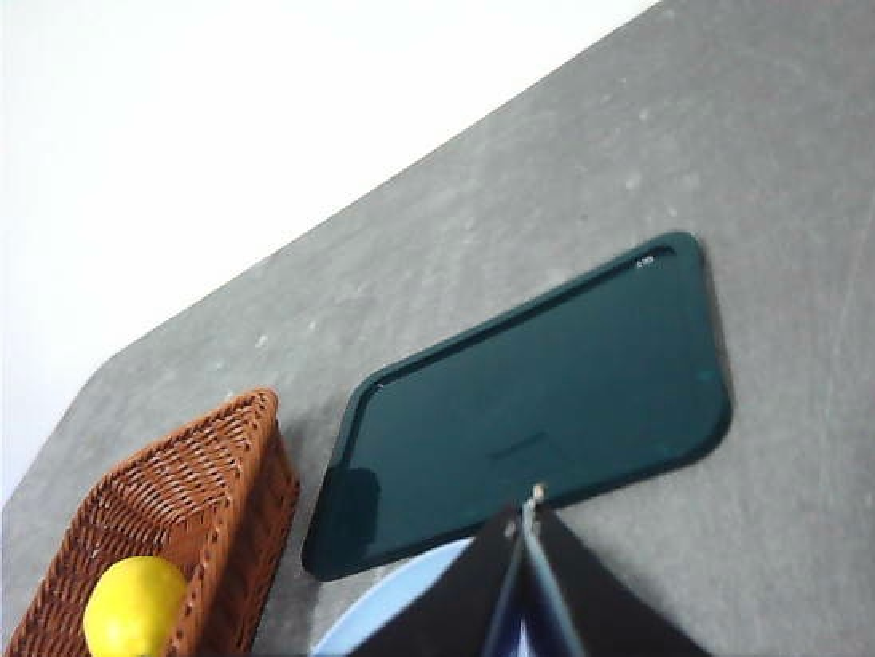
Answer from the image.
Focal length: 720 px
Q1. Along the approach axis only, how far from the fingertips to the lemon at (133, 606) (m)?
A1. The fingertips would come level with the lemon at (133, 606) after a forward move of 0.220 m.

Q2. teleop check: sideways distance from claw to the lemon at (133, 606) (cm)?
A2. To be in line with the lemon at (133, 606), the fingertips should slide 21.3 cm left.

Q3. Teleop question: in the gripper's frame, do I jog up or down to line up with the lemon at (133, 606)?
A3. In the gripper frame, pointing straight at the lemon at (133, 606) requires the gripper to move down.

